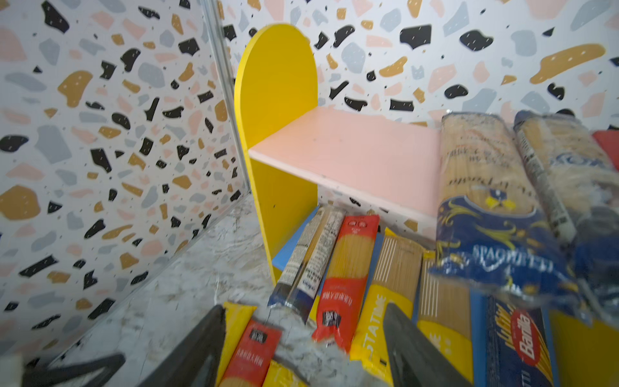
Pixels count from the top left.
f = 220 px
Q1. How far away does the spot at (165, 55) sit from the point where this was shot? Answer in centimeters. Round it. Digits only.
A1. 56

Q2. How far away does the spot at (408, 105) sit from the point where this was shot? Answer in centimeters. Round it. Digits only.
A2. 49

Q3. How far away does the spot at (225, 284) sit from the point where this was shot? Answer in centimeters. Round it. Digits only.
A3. 60

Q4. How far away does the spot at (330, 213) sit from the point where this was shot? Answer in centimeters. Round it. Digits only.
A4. 54

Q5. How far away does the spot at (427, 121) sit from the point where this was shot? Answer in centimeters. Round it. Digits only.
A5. 49

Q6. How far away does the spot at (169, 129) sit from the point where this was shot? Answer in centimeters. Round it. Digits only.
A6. 62

